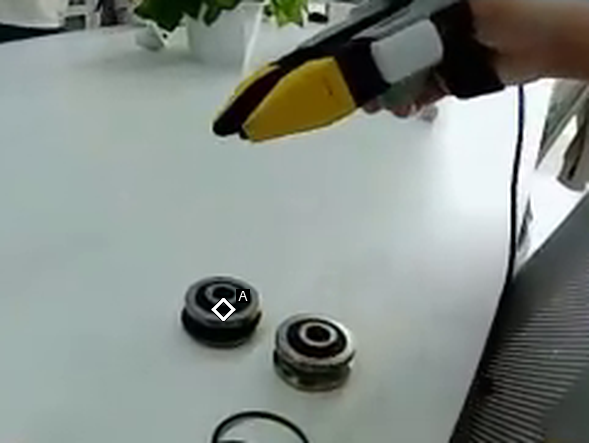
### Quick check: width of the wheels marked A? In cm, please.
4.2

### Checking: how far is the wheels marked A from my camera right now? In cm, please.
27.3

